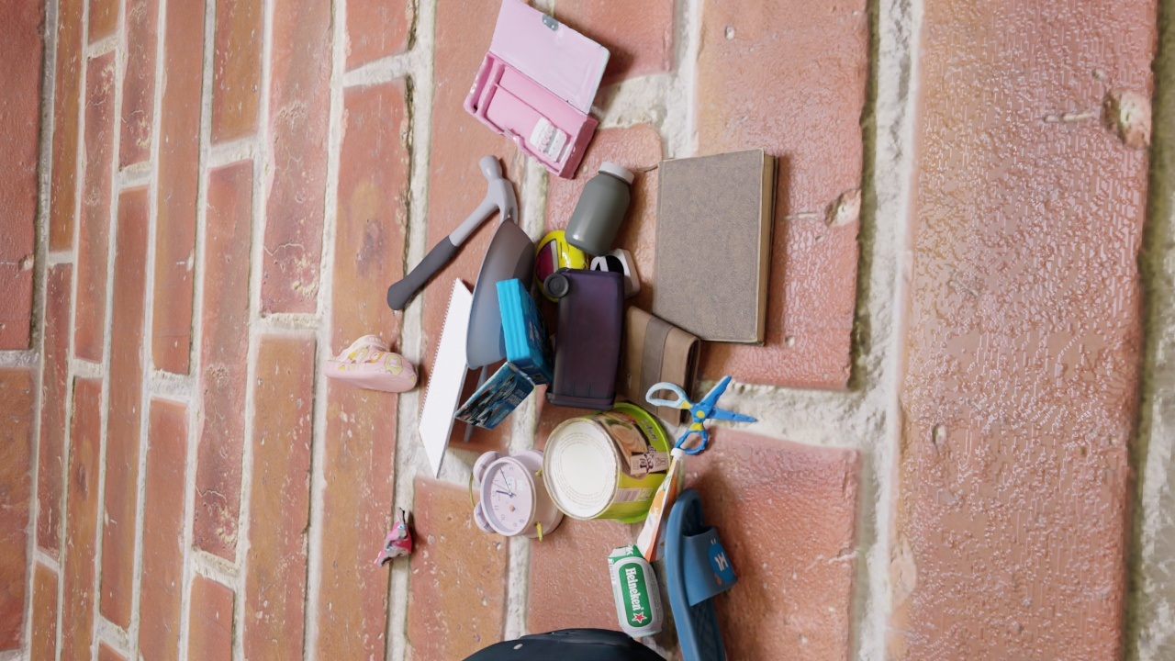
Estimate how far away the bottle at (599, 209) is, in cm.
103.5
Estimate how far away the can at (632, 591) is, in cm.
99.4
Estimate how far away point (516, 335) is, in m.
0.97
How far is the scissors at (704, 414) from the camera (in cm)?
94.5
